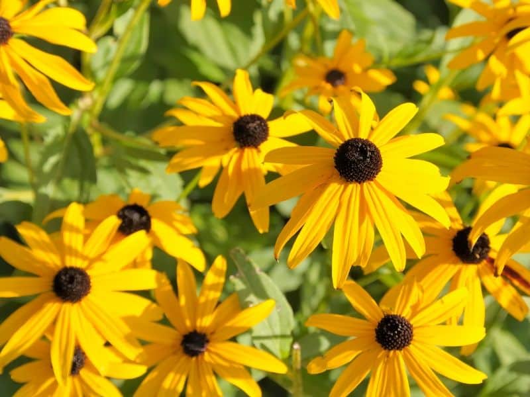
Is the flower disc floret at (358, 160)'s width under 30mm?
yes
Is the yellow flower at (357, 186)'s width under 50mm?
no
